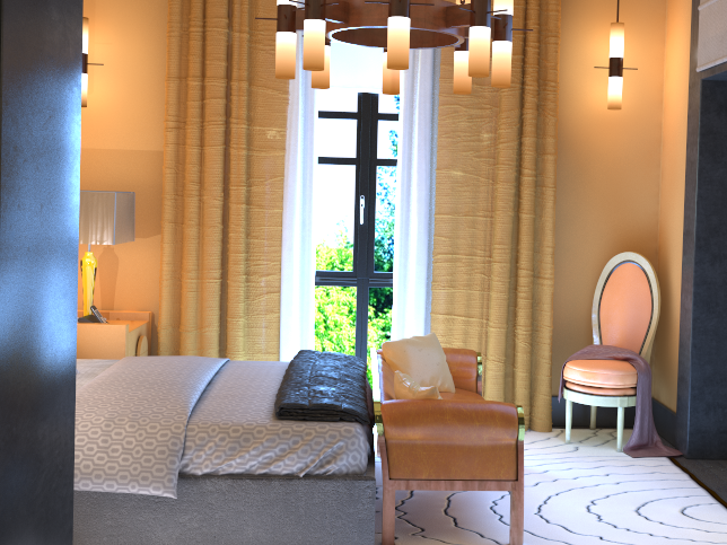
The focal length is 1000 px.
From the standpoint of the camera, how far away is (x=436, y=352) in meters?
5.38

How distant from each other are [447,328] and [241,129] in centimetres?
177

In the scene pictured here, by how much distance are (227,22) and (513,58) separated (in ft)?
5.74

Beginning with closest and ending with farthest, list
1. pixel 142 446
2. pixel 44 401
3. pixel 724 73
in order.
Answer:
pixel 44 401
pixel 142 446
pixel 724 73

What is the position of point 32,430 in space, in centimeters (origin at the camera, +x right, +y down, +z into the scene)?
(-76, 36, 237)

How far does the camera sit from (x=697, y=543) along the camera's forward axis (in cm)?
422

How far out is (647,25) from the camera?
6.26 meters

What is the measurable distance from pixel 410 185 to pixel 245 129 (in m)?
1.07

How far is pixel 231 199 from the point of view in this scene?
6.13 m

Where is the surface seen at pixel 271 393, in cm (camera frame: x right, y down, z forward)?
(-40, 53, 449)

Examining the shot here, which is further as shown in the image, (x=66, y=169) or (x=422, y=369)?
(x=422, y=369)

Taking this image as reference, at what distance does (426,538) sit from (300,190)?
8.72 feet

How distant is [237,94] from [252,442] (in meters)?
2.77

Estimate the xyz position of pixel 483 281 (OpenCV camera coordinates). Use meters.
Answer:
(0.75, 0.06, 6.24)

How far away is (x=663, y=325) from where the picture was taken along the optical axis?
246 inches

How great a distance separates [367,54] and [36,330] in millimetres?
4473

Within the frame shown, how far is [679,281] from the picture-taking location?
19.5 feet

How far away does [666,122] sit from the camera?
623 centimetres

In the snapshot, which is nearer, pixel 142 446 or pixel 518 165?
pixel 142 446

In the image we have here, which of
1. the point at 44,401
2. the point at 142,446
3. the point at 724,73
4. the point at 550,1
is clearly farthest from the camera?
the point at 550,1

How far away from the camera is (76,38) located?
259 centimetres

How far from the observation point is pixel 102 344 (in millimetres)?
5697

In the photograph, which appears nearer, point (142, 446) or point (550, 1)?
point (142, 446)
